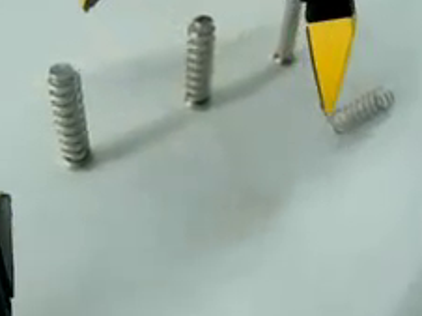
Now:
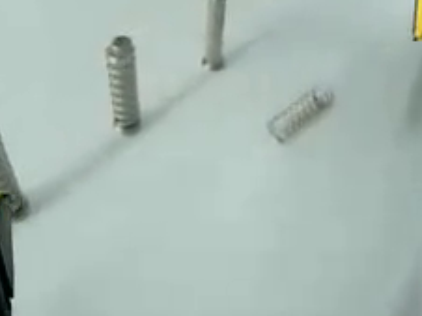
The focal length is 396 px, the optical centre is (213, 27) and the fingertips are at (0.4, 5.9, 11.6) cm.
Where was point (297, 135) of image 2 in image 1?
[356, 131]
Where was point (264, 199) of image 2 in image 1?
[317, 183]
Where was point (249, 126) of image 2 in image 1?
[312, 117]
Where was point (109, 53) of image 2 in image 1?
[191, 29]
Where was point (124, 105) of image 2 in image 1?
[197, 81]
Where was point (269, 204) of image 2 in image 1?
[322, 188]
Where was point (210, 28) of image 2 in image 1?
[285, 25]
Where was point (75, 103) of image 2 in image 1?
[150, 74]
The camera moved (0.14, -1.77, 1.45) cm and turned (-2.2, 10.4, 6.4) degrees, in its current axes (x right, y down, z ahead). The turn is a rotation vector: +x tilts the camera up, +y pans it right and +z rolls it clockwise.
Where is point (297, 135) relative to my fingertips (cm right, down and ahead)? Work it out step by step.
Match in image 1: (356, 131)
Lens distortion: large, but it mostly cancels out here
With the camera's turn undone = (356, 131) rotated by (2.2, -10.4, -6.4) degrees = (287, 99)
Disparity in y = 99 − 135 = -36 px
Pixels from centre = 99 − 27 = 72 px
Depth = (focal length × move down − pixels from centre × move ahead) ÷ disparity = (396 × (-1.77) − 72 × 1.45) ÷ (-36) = (-700.92 − 104.4) ÷ (-36) = -805.32 ÷ (-36) = 22.4 cm
Right of the camera ≈ 5.0 cm
Down from the camera ≈ 6.3 cm
From the fingertips = (right, down, depth) − fingertips = (5.0, 6.3, 22.4) − (0.4, 5.9, 11.6) = (4.6, 0.4, 10.8) cm
Is that point where the fingertips would close? no
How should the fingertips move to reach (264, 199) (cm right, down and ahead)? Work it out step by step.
Match in image 1: (317, 183)
Lens distortion: large, but it mostly cancels out here
With the camera's turn undone = (317, 183) rotated by (2.2, -10.4, -6.4) degrees = (257, 153)
Disparity in y = 153 − 199 = -46 px
Pixels from centre = 153 − 27 = 126 px
Depth = (focal length × move down − pixels from centre × move ahead) ÷ disparity = (396 × (-1.77) − 126 × 1.45) ÷ (-46) = (-700.92 − 182.7) ÷ (-46) = -883.62 ÷ (-46) = 19.2 cm
Right of the camera ≈ 2.6 cm
Down from the camera ≈ 8.9 cm
From the fingertips = (right, down, depth) − fingertips = (2.6, 8.9, 19.2) − (0.4, 5.9, 11.6) = (2.2, 3.0, 7.6) cm
Is that point where the fingertips would close? no
